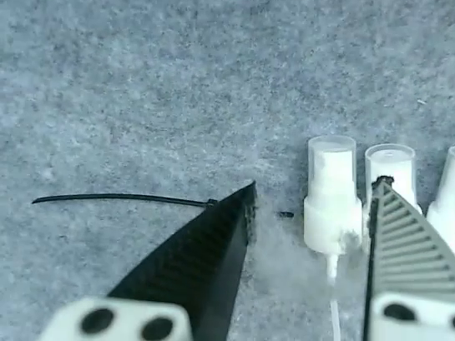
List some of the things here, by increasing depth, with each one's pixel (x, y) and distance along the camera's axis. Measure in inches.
white spray bottle nozzle: [396, 161], 5.4 in
white spray bottle nozzle: [332, 207], 5.4 in
black cable tie: [210, 203], 6.3 in

